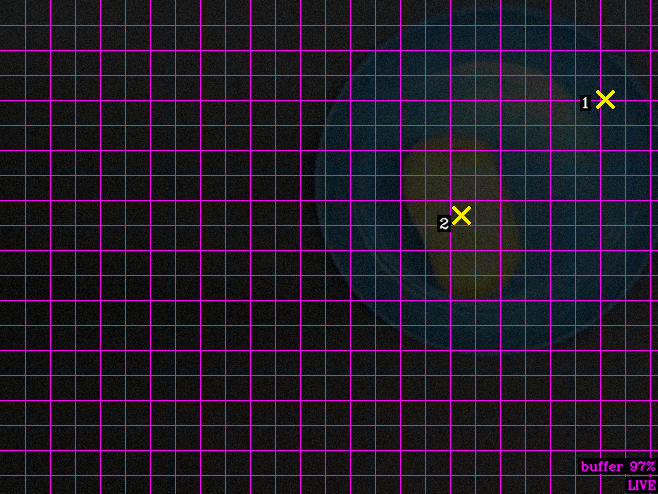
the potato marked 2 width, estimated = 5.0 cm.
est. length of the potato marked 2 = 8.9 cm.
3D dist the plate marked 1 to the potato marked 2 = 10.3 cm.
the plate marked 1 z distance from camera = 45.5 cm.
